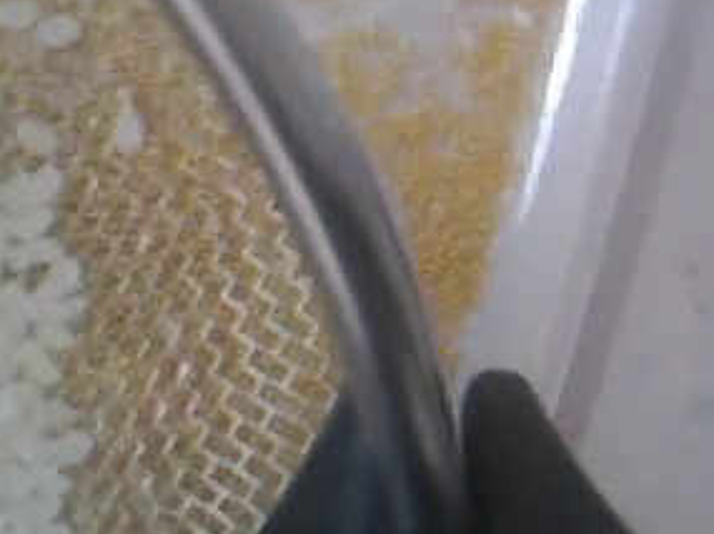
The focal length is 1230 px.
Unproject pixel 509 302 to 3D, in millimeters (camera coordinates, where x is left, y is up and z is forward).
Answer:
(-25, -6, 199)

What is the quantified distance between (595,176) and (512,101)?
0.058 feet

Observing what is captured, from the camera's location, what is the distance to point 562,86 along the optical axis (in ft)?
0.631

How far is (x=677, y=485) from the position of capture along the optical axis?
0.682 ft

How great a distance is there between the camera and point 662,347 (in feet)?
0.667

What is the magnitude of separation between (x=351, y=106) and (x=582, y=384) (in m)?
0.059

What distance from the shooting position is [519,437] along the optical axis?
0.335 ft

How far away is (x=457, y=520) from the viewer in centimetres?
9.7

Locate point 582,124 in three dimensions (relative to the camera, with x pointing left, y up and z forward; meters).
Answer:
(-0.036, 0.023, 0.193)

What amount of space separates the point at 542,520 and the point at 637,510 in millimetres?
126

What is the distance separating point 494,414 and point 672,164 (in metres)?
0.102

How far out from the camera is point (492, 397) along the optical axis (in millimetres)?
110

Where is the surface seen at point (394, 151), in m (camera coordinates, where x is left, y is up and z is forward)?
(-0.006, 0.018, 0.197)

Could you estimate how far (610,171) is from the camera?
0.194m

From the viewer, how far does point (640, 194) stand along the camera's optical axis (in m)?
0.197

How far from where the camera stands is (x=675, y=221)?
7.82 inches
